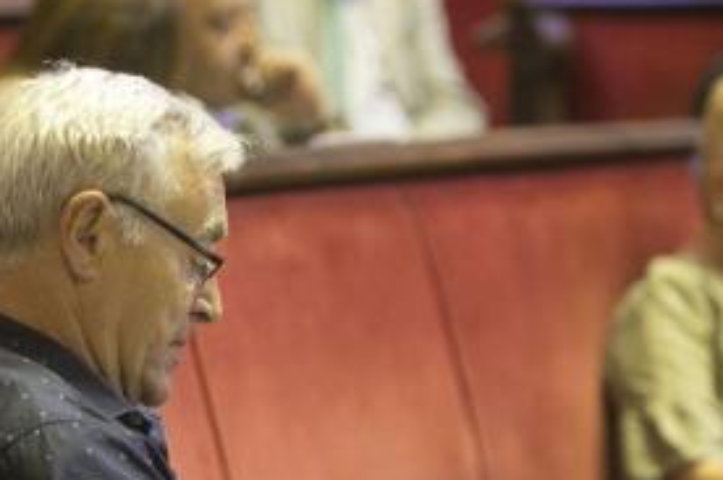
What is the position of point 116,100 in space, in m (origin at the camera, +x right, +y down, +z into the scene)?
(-0.21, -0.12, 4.55)

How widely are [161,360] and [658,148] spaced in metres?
3.36

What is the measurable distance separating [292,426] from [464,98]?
16.7 feet

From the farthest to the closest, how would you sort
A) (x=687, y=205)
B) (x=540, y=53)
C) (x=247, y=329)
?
(x=540, y=53), (x=687, y=205), (x=247, y=329)

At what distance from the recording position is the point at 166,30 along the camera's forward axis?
817 cm

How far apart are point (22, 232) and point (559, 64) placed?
240 inches

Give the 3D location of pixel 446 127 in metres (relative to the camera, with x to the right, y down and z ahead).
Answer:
(0.18, -0.24, 11.21)

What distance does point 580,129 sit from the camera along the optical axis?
7907 millimetres

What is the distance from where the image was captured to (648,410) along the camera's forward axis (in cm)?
700

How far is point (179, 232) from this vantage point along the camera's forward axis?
4.56 m

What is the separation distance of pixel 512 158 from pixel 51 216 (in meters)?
3.00

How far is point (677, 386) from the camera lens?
7.02 metres

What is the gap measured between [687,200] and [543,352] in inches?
30.7

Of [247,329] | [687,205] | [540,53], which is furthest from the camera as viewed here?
[540,53]

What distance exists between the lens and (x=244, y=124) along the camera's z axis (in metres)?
9.34

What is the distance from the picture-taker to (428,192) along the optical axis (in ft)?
23.5

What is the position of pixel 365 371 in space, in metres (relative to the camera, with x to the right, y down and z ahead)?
(0.00, 0.16, 6.69)

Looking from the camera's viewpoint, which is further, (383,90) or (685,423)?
(383,90)

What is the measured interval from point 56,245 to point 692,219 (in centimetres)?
341

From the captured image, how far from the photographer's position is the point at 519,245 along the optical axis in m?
7.30

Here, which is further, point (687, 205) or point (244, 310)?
point (687, 205)

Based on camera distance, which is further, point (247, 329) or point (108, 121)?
point (247, 329)

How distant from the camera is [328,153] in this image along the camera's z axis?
22.9ft
